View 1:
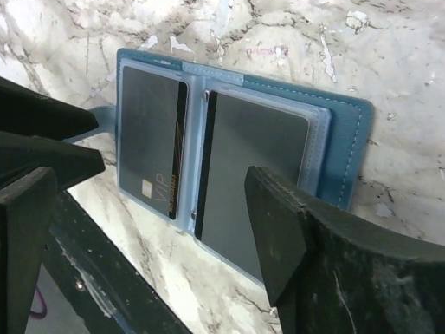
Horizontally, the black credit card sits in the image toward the left.
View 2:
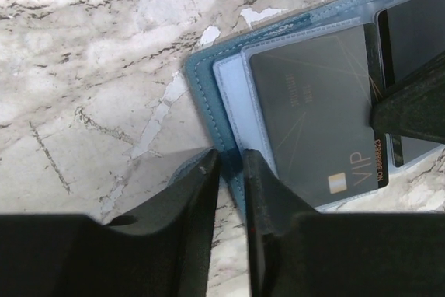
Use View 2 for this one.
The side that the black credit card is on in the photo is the right.
